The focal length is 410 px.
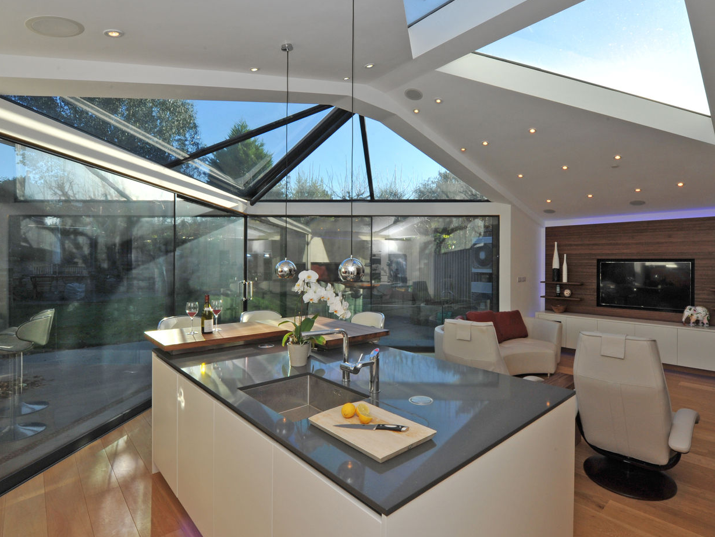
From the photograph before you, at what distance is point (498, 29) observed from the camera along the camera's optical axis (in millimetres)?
2540

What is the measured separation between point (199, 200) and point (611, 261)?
615 cm

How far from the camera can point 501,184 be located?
19.6 feet

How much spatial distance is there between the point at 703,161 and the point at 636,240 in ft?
7.06

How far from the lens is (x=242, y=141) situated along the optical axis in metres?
4.67

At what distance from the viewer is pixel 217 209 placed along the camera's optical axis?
579 cm

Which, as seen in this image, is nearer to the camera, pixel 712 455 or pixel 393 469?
pixel 393 469

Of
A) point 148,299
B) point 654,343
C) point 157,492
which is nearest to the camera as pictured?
point 654,343

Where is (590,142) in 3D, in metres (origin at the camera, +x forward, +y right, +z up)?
(4.21, 2.54, 1.37)

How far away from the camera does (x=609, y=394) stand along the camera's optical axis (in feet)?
7.84

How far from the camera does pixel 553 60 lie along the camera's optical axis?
134 inches

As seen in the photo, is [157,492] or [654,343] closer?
[654,343]

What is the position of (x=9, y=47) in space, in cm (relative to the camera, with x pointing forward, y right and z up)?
(237, -185, 118)

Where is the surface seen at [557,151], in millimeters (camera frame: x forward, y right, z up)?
(4594, 2349, 1370)

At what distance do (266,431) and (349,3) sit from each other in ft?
6.63

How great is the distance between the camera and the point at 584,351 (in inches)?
98.4

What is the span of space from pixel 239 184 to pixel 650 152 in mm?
5100

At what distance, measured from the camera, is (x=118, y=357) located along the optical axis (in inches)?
156

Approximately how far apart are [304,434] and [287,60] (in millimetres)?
2373

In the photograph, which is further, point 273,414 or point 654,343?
point 654,343

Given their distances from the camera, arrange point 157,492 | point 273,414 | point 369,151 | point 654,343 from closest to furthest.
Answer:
1. point 273,414
2. point 654,343
3. point 157,492
4. point 369,151

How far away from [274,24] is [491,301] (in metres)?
5.40

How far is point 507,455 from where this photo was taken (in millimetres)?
1412
